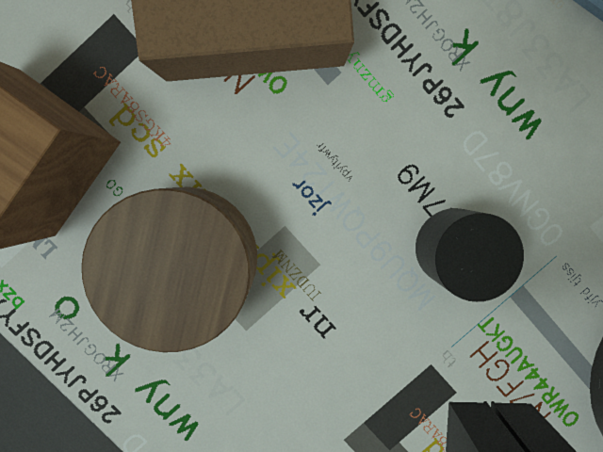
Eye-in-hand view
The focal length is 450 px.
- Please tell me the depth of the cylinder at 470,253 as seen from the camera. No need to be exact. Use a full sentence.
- In camera coordinates, the cylinder at 470,253 has a depth of 15 cm.
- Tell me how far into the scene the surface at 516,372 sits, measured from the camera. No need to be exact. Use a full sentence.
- In camera coordinates, the surface at 516,372 has a depth of 19 cm.
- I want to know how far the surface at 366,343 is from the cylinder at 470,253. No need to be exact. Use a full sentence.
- The segment joining the surface at 366,343 and the cylinder at 470,253 has a length of 6 cm.
